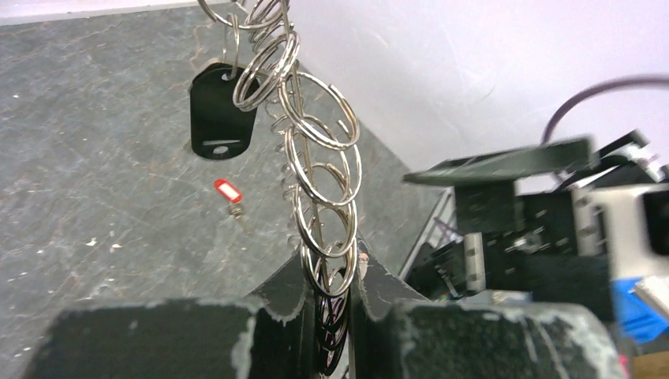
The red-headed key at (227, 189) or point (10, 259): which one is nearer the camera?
point (10, 259)
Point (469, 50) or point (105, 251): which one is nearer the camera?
point (105, 251)
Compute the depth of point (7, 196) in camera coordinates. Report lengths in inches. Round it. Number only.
15
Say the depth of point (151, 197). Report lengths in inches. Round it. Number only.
18
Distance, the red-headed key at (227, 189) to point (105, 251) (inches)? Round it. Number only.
7
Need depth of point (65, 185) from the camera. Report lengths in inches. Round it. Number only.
16
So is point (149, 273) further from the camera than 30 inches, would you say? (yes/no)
no
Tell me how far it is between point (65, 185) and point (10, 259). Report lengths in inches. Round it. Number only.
4
